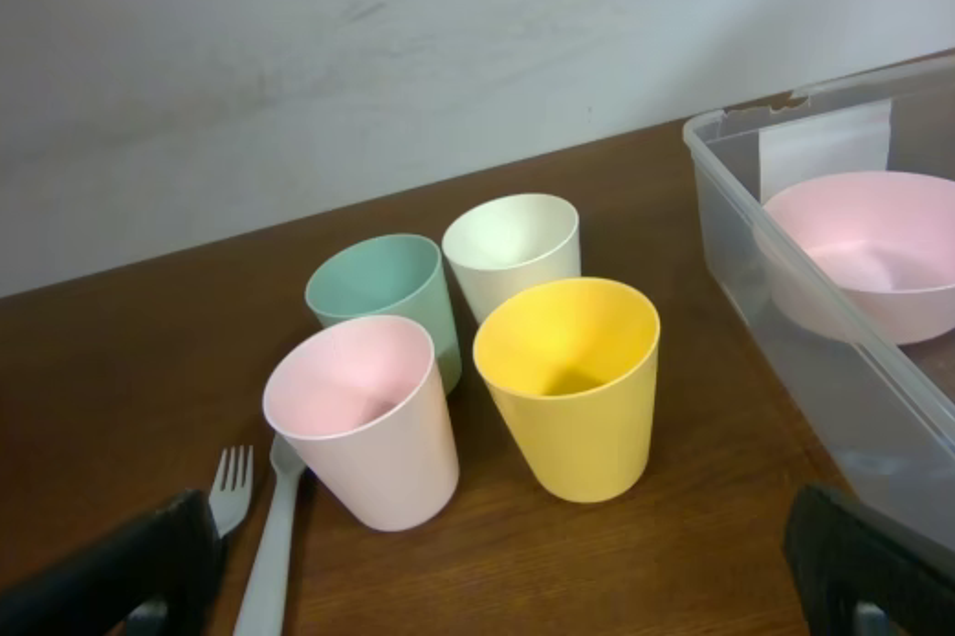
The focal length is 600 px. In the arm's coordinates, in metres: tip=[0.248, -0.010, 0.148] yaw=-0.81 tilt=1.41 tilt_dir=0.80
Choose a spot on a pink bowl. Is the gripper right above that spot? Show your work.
Pink bowl: pixel (908, 235)
Spot straight below the gripper: below the picture
Offset right in the picture: about 0.213 m
Offset up in the picture: about 0.256 m
Picture right, in the arm's axes = (cos(yaw), sin(yaw)) = (cos(-0.81), sin(-0.81)) = (0.689, -0.724)
Picture up, in the arm's axes = (-sin(yaw), cos(yaw)) = (0.724, 0.689)
Move = offset right * picture right + offset up * picture up = 0.213 * (0.689, -0.724) + 0.256 * (0.724, 0.689) = (0.332, 0.022) m
New position = tip + move = (0.248, -0.010) + (0.332, 0.022) = (0.580, 0.012) m
Length of the move = sqrt(0.332^2 + 0.022^2) = 0.333 m
Lined up (within 0.02 m)? 0.333 >= 0.02, so no
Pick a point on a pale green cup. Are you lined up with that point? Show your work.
Pale green cup: pixel (384, 279)
Spot straight below the gripper: below the picture
Offset right in the picture: about -0.102 m
Offset up in the picture: about 0.249 m
Picture right, in the arm's axes = (cos(yaw), sin(yaw)) = (cos(-0.81), sin(-0.81)) = (0.689, -0.724)
Picture up, in the arm's axes = (-sin(yaw), cos(yaw)) = (0.724, 0.689)
Move = offset right * picture right + offset up * picture up = -0.102 * (0.689, -0.724) + 0.249 * (0.724, 0.689) = (0.110, 0.245) m
New position = tip + move = (0.248, -0.010) + (0.110, 0.245) = (0.358, 0.235) m
Length of the move = sqrt(0.110^2 + 0.245^2) = 0.269 m
Lined up (within 0.02 m)? 0.269 >= 0.02, so no
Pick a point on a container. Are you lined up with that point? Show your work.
Container: pixel (950, 416)
Spot straight below the gripper: below the picture
Offset right in the picture: about 0.119 m
Offset up in the picture: about 0.067 m
Picture right, in the arm's axes = (cos(yaw), sin(yaw)) = (cos(-0.81), sin(-0.81)) = (0.689, -0.724)
Picture up, in the arm's axes = (-sin(yaw), cos(yaw)) = (0.724, 0.689)
Move = offset right * picture right + offset up * picture up = 0.119 * (0.689, -0.724) + 0.067 * (0.724, 0.689) = (0.130, -0.040) m
New position = tip + move = (0.248, -0.010) + (0.130, -0.040) = (0.378, -0.050) m
Length of the move = sqrt(0.130^2 + (-0.040)^2) = 0.136 m
Lined up (within 0.02 m)? 0.136 >= 0.02, so no
